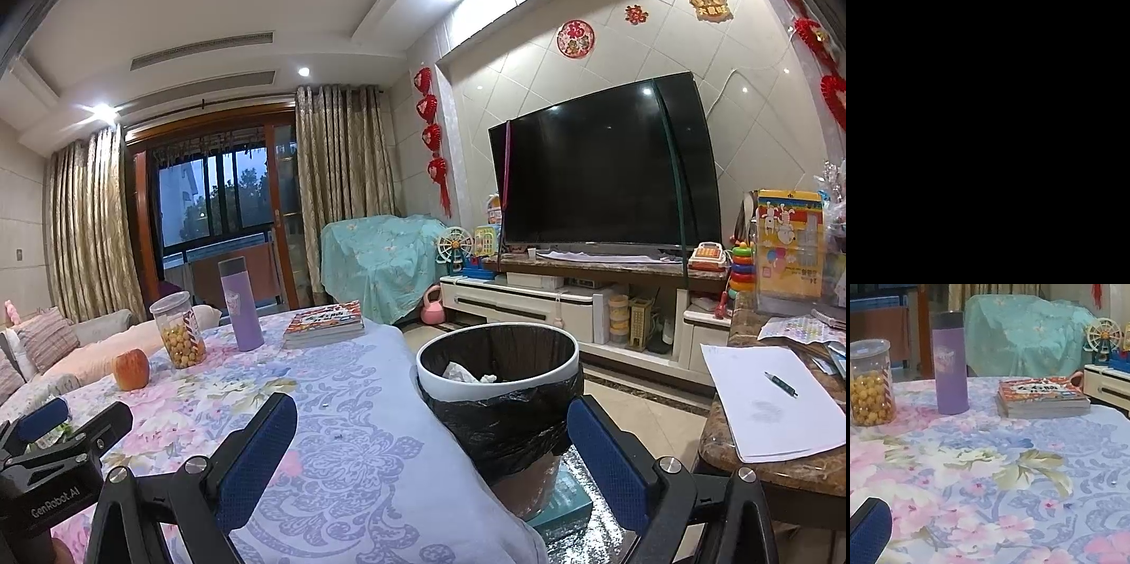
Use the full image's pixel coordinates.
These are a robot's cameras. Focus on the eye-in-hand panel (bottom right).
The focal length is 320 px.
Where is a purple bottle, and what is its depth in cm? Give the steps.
Position in the image: (950, 371)
Edge pixels: (934, 364), (965, 362)
Size in pixels = √((965 − 934)² + (364 − 362)²) = 31 px
Real size ≈ 5.9 cm
Depth = focal length × real size / size in pixels = 320 × 5.9 / 31 = 60.9 cm
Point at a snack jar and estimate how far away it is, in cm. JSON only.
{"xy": [867, 382], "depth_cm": 51.8}
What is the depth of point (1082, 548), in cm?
24.5
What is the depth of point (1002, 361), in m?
2.128
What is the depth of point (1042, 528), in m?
0.277
